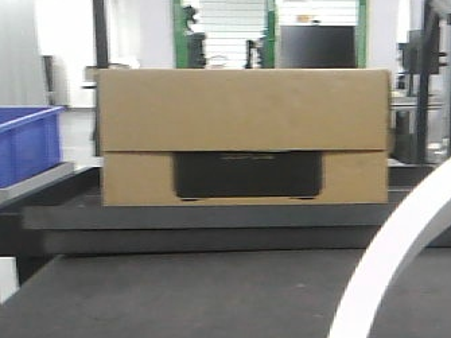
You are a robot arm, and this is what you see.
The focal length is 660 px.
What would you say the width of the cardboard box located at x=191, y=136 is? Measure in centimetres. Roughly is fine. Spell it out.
twenty centimetres
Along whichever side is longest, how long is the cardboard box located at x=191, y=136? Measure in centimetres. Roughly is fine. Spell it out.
forty-four centimetres
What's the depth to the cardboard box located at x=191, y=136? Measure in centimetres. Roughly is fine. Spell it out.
one hundred one centimetres
